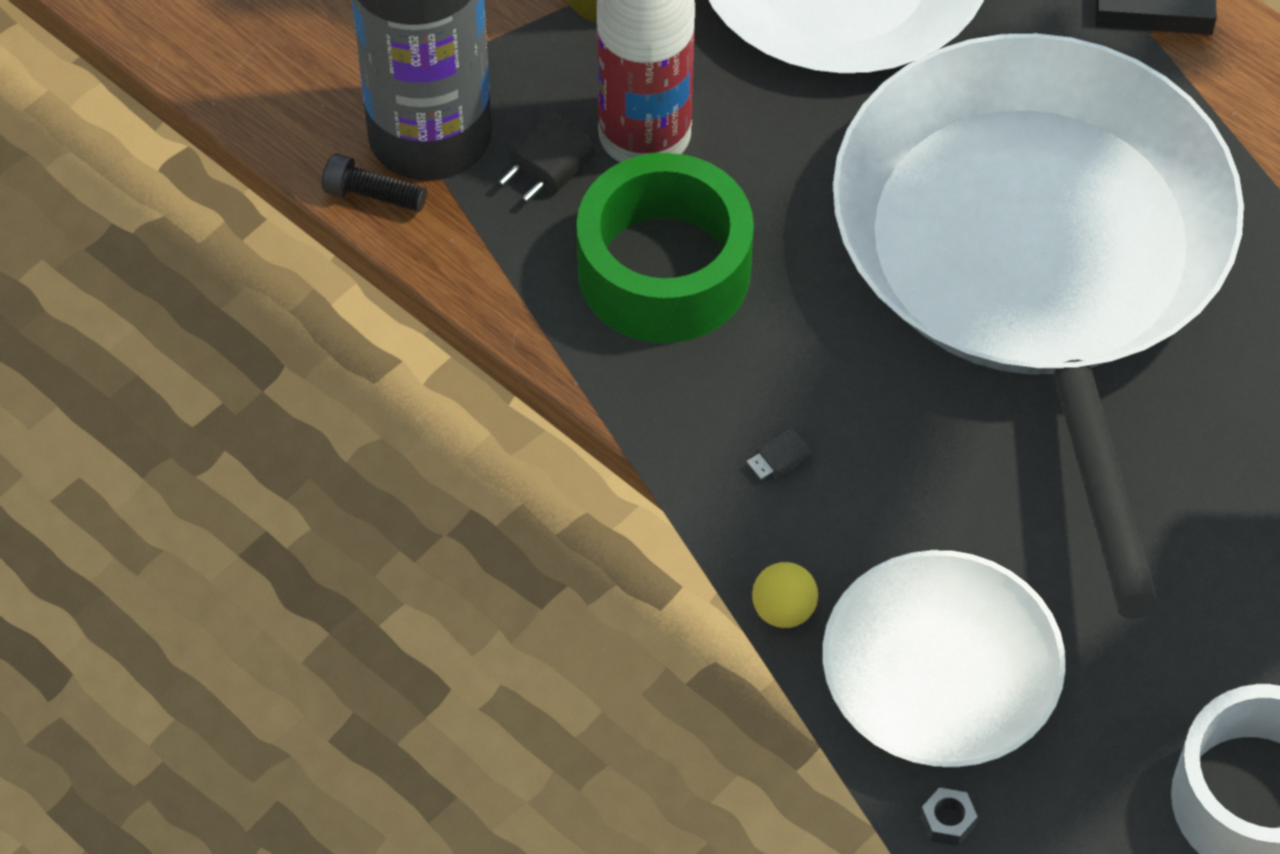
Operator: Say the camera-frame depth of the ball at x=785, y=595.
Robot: Somewhere near 1.73 m.
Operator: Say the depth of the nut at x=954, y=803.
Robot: Somewhere near 1.69 m.
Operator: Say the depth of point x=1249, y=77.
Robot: Somewhere near 1.96 m.
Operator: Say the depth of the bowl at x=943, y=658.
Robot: Somewhere near 1.74 m.
